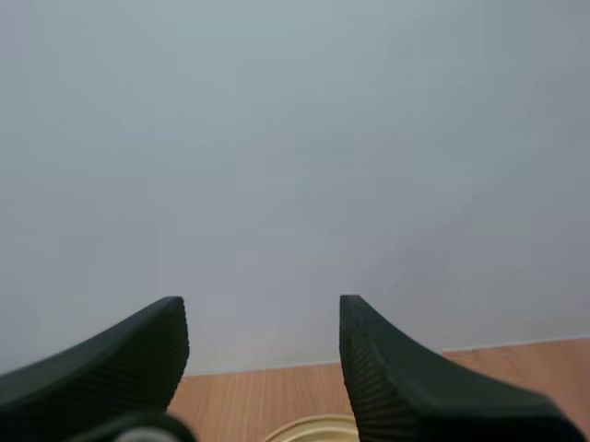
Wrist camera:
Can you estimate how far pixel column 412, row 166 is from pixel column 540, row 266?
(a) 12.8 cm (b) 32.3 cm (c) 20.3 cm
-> (c) 20.3 cm
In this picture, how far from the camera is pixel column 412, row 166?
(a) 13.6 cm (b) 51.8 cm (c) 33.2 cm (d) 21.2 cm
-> (c) 33.2 cm
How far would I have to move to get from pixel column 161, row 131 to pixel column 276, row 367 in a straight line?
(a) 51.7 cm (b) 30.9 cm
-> (b) 30.9 cm
